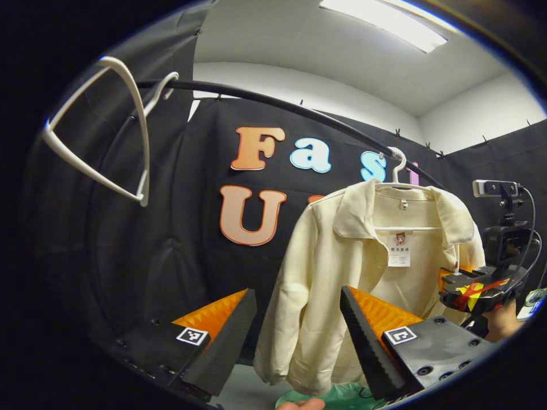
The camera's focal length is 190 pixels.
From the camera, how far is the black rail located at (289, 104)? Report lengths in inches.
9.9 inches.

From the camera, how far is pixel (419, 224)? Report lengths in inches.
10.5 inches.

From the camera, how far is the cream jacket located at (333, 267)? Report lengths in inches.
12.3 inches.

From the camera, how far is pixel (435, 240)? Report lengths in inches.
9.3 inches.

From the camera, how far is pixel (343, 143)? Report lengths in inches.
38.4 inches.

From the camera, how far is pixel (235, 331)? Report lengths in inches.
3.3 inches.

